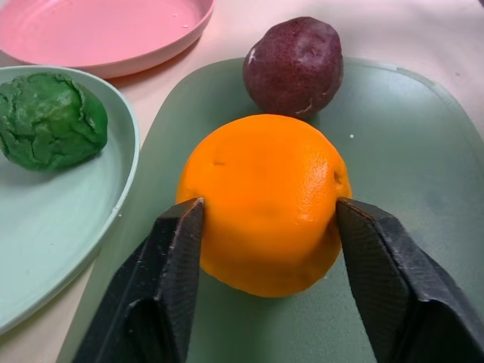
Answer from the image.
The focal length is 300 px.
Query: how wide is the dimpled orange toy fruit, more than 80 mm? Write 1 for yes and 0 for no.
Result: 0
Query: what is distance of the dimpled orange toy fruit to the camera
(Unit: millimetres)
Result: 96 mm.
